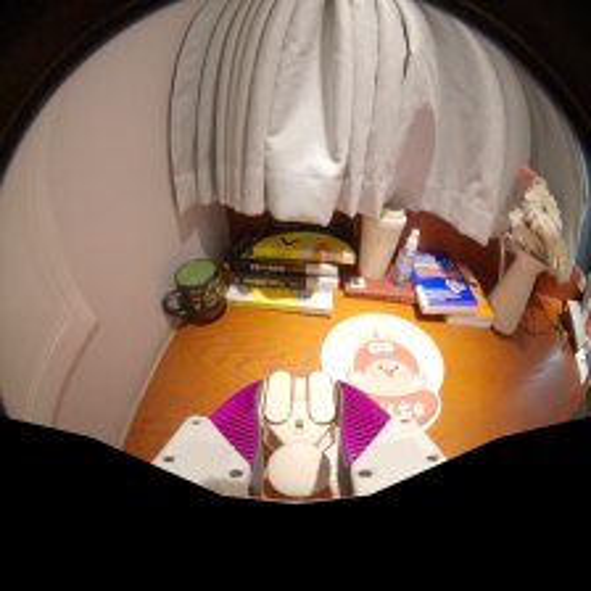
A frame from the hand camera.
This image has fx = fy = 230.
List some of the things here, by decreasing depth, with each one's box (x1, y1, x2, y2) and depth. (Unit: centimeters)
book: [243, 222, 356, 264], 48.5 cm
book: [343, 264, 417, 303], 47.6 cm
book: [224, 230, 338, 277], 46.9 cm
book: [230, 269, 340, 290], 46.5 cm
book: [227, 285, 335, 317], 44.6 cm
book: [412, 251, 478, 314], 44.4 cm
clear spray bottle: [390, 230, 420, 288], 42.6 cm
cream tumbler: [359, 206, 406, 280], 41.3 cm
book: [446, 261, 496, 327], 38.9 cm
dark green mug: [161, 259, 227, 325], 37.4 cm
white cartoon placemat: [322, 314, 443, 430], 36.5 cm

